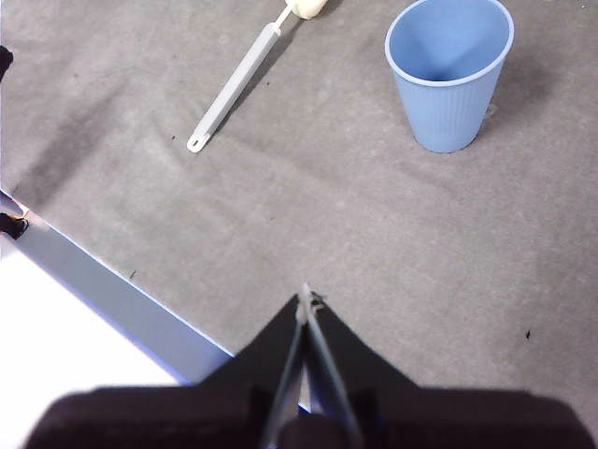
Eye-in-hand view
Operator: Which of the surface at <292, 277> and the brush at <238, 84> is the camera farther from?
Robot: the brush at <238, 84>
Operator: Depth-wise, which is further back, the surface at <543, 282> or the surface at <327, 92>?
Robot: the surface at <327, 92>
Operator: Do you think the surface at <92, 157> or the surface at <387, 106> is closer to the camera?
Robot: the surface at <387, 106>
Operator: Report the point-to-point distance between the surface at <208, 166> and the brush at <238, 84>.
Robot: around 94 mm
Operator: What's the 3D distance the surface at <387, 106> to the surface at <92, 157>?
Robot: around 340 mm
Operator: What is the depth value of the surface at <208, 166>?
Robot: around 442 mm
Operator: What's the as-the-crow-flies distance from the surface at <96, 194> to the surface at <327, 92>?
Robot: around 276 mm
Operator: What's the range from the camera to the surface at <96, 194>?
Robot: around 469 mm
